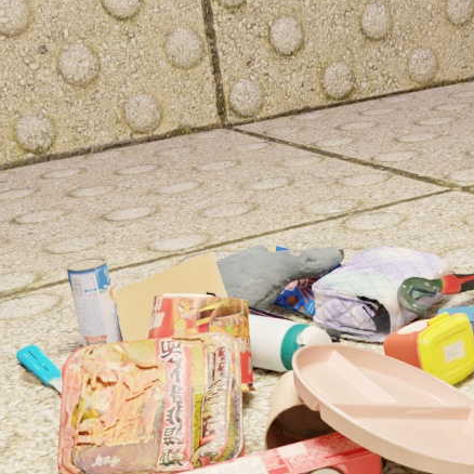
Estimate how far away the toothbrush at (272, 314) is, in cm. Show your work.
Edge pixels: (204, 293), (340, 340)
True size across the view ≈ 18.5 cm
Apparent size = √((340 − 204)² + (340 − 293)²) = 144 px
Focal length ≈ 990 px
Distance from the camera = focal length × true size ÷ apparent size = 990 × 18.5 ÷ 144 = 127.2 cm
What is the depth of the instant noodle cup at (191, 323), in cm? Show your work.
Edge pixels: (148, 336), (249, 336)
True size across the view ≈ 11.7 cm
Apparent size = 249 − 148 = 101 px
Distance from the camera = focal length × true size ÷ apparent size = 990 × 11.7 ÷ 101 = 114.7 cm
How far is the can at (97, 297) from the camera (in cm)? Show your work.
Edge pixels: (85, 260), (102, 342)
True size across the view ≈ 11.4 cm
Apparent size = √((102 − 85)² + (342 − 260)²) = 84 px
Distance from the camera = focal length × true size ÷ apparent size = 990 × 11.4 ÷ 84 = 134.4 cm
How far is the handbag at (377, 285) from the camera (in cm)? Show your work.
Edge pixels: (322, 328), (433, 254)
True size across the view ≈ 18.4 cm
Apparent size = √((433 − 322)² + (328 − 254)²) = 133 px
Distance from the camera = focal length × true size ÷ apparent size = 990 × 18.4 ÷ 133 = 137.0 cm
